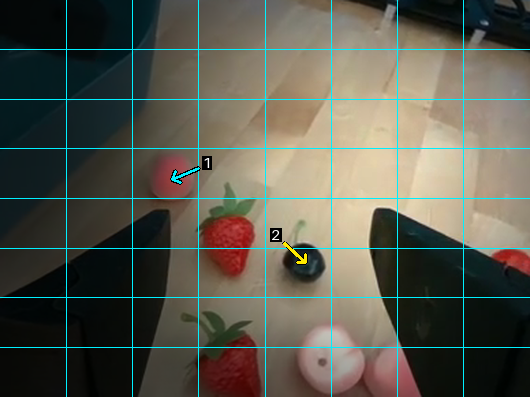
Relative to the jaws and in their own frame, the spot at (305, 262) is 3.4 centimeters right, 9.4 centimeters down and 13.0 centimeters forward.
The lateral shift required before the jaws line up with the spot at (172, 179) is 5.0 centimeters left.
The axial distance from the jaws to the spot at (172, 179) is 18.2 centimeters.
